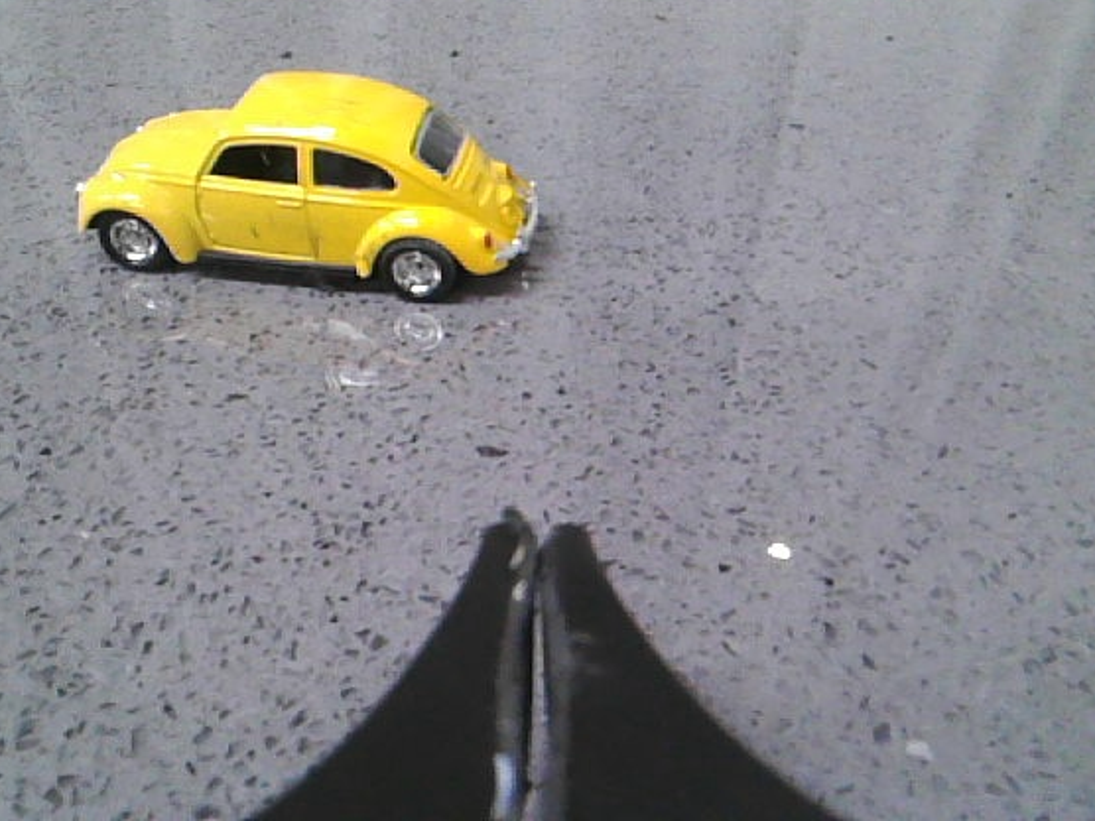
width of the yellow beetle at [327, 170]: 4.6 cm
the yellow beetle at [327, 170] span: 10.5 cm
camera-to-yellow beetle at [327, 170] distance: 22.0 cm
